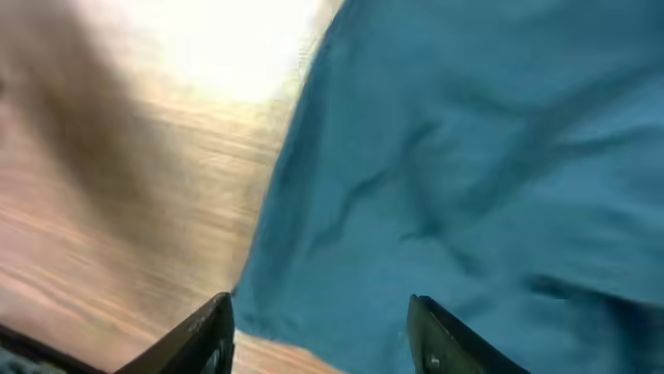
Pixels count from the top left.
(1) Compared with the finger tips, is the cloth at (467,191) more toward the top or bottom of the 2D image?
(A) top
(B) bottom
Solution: (A)
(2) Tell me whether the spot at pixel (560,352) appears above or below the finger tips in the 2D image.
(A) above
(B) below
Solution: (B)
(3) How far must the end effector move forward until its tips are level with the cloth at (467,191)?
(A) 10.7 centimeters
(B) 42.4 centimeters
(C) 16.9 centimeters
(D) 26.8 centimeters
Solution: (A)
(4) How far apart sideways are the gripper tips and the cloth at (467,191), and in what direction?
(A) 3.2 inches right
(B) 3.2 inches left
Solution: (A)
